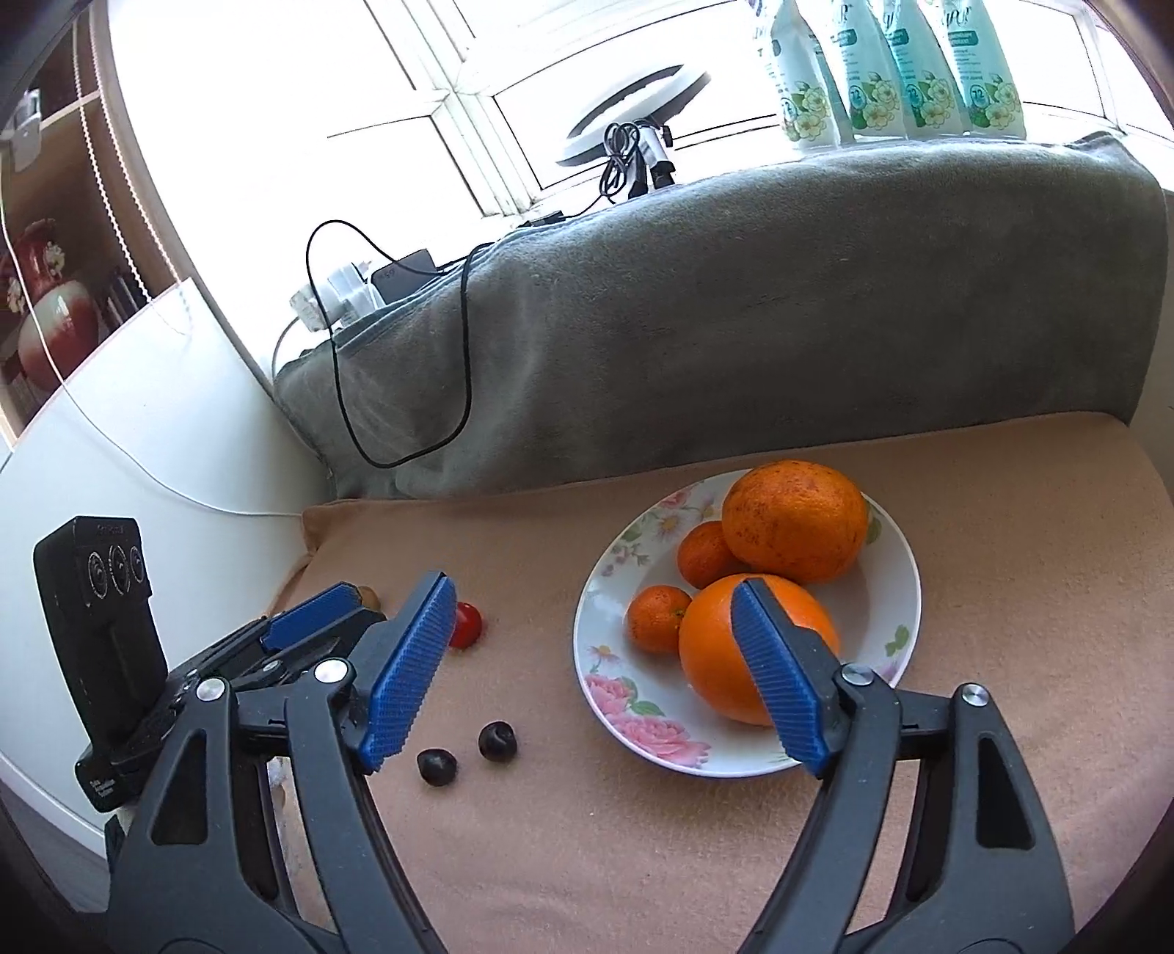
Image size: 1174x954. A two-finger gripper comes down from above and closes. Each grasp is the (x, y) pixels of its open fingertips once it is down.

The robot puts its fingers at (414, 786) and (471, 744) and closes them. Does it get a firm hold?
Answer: Yes

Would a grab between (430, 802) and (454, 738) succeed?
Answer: No

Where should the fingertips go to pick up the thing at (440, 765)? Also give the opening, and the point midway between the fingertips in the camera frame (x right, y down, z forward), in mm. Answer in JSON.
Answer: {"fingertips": [[416, 783], [470, 751]], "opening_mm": 47, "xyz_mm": [-89, 185, 219]}

